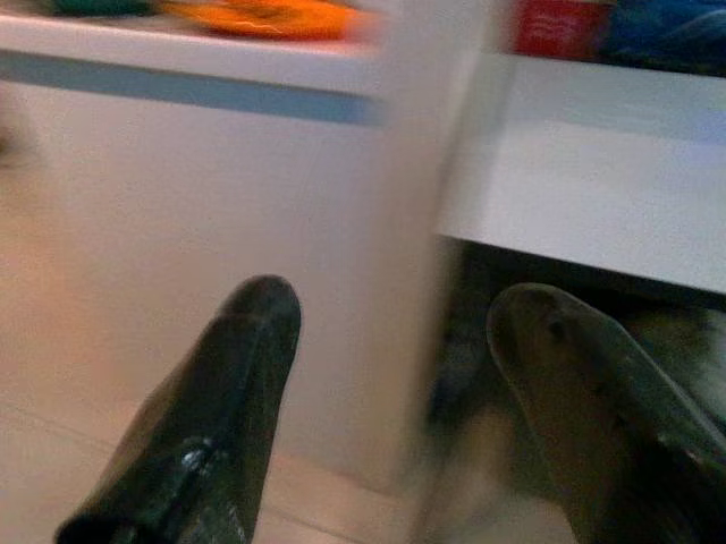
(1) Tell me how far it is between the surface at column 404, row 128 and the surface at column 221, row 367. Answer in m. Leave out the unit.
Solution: 0.39
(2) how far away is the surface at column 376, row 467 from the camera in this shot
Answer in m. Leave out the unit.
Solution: 0.87
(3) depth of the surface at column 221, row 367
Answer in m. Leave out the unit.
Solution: 0.07
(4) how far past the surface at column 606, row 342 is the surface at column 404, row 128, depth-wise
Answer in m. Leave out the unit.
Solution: 0.35
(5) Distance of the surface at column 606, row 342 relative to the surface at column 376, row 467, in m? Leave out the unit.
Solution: 0.88
